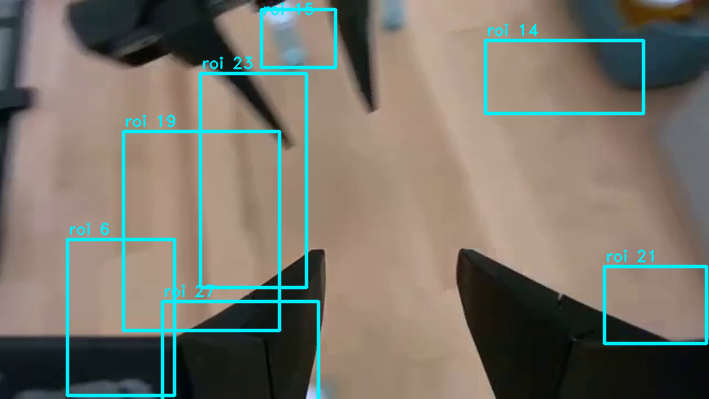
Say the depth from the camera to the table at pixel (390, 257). Somewhere near 296 mm.
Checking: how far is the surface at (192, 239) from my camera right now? It's 312 mm away.
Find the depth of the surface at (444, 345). It's roughly 270 mm from the lens.
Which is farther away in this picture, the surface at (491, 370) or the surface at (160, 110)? The surface at (160, 110) is further.
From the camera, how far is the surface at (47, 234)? The camera is 322 mm from the surface at (47, 234).
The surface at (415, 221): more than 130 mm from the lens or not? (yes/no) Yes
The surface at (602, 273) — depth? Its depth is about 281 mm.
